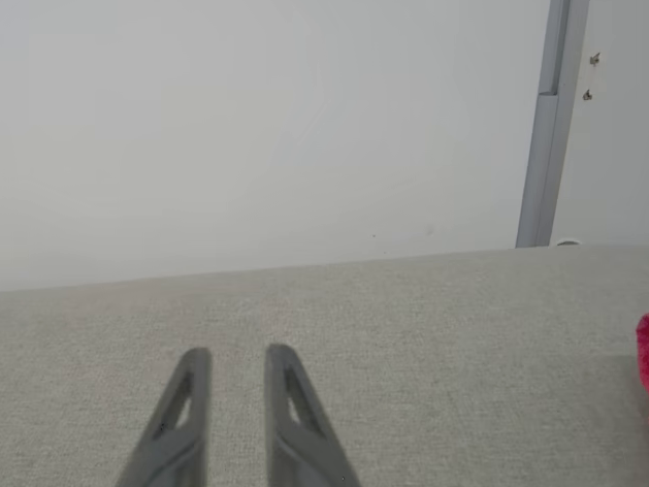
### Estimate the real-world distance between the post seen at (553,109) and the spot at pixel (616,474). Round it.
~46 centimetres

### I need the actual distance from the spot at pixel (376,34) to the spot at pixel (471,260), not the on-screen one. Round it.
~26 centimetres

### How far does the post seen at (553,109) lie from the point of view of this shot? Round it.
~62 centimetres

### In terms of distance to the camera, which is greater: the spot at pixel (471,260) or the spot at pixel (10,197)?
the spot at pixel (10,197)

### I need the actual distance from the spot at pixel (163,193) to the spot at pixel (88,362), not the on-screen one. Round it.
~31 centimetres

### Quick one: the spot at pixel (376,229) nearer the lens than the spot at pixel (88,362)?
no

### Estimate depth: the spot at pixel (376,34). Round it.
~56 centimetres

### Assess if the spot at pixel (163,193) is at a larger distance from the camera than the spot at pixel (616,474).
yes

